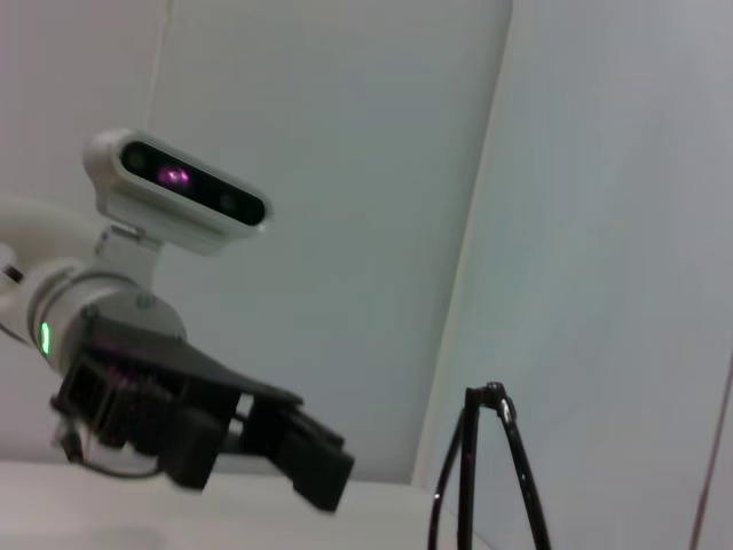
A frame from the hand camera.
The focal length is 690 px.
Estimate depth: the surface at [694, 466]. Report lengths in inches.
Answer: about 19.7 inches
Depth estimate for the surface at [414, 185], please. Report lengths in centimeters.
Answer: about 82.0 centimeters
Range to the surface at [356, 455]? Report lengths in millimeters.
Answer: about 838 millimeters
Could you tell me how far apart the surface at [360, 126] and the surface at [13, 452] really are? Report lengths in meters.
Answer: about 0.496 meters
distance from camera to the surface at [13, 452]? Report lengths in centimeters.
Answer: about 69.9 centimeters
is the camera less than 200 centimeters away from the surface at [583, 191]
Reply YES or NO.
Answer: YES
